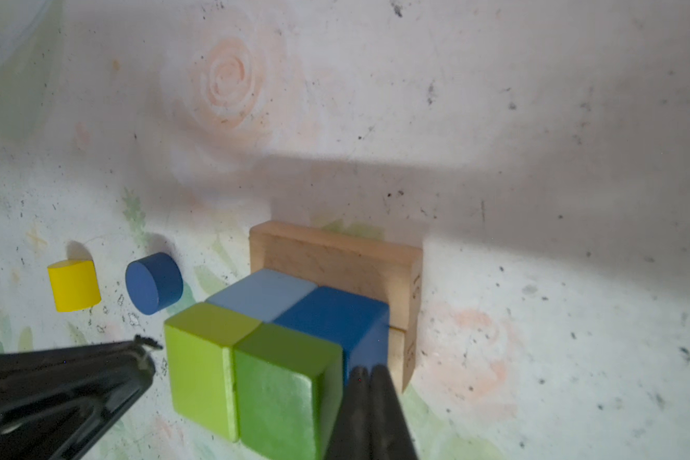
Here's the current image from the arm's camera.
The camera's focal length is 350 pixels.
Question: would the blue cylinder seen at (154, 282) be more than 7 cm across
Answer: No

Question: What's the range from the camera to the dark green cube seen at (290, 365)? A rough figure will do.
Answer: 9 cm

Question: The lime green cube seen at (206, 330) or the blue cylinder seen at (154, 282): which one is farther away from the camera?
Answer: The blue cylinder

